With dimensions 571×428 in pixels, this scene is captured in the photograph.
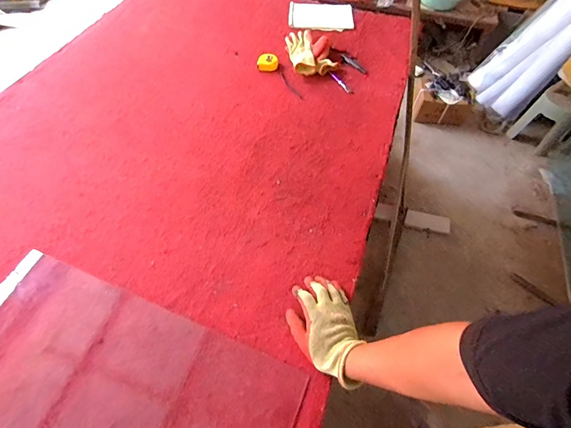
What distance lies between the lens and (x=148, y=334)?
0.64 metres

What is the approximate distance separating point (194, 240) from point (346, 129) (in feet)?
1.80

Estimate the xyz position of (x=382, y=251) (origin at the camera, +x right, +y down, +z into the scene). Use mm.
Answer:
(492, 188, 1595)

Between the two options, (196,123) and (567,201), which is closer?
(196,123)

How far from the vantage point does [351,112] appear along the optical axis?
98.8 centimetres

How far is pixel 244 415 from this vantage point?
56.8 centimetres

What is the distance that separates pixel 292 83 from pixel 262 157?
1.145 feet

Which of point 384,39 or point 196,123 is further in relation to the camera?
point 384,39

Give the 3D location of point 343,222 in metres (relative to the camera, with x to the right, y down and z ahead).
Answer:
(0.143, 0.021, 0.783)

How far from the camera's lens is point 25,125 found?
3.064 ft

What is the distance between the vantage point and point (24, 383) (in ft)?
1.92

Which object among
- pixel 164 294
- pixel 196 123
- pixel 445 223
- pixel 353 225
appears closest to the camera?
pixel 164 294

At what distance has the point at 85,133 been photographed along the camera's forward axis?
91.7cm

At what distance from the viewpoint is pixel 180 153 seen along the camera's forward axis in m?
0.90

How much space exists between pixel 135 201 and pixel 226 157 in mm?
267

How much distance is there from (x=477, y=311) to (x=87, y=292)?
5.310ft

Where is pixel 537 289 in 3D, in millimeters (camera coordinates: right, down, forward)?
(1270, 379, 1592)

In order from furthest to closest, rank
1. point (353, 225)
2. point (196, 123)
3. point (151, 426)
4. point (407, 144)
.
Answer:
point (407, 144) > point (196, 123) > point (353, 225) > point (151, 426)

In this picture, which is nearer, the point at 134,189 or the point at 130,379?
the point at 130,379

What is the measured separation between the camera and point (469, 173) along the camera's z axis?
2006 mm

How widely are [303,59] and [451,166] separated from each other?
54.41 inches

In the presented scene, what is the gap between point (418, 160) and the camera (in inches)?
77.23

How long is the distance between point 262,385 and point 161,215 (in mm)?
460
